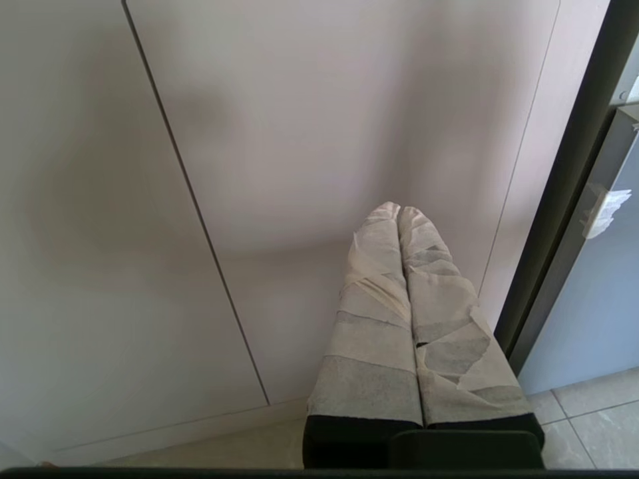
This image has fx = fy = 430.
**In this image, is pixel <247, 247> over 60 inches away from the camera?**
no

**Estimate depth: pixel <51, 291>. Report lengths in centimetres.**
61.9

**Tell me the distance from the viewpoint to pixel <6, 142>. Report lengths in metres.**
0.467

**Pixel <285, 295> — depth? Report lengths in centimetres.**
71.8

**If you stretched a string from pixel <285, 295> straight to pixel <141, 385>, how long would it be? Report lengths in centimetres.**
34.2

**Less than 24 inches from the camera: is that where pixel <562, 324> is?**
no

